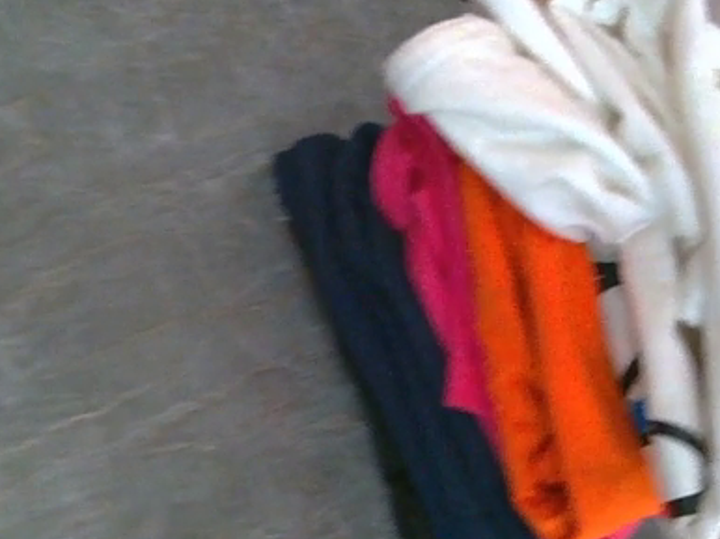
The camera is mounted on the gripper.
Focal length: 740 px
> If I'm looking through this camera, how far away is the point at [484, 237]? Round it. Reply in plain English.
The point at [484, 237] lies at roughly 29 centimetres from the camera.
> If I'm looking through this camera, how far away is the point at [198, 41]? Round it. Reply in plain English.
The point at [198, 41] lies at roughly 35 centimetres from the camera.
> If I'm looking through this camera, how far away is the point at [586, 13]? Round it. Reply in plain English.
The point at [586, 13] lies at roughly 30 centimetres from the camera.
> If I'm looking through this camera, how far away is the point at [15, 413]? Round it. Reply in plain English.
The point at [15, 413] lies at roughly 23 centimetres from the camera.
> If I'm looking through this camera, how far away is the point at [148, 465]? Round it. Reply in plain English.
The point at [148, 465] lies at roughly 25 centimetres from the camera.
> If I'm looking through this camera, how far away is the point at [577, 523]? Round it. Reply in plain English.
The point at [577, 523] lies at roughly 26 centimetres from the camera.
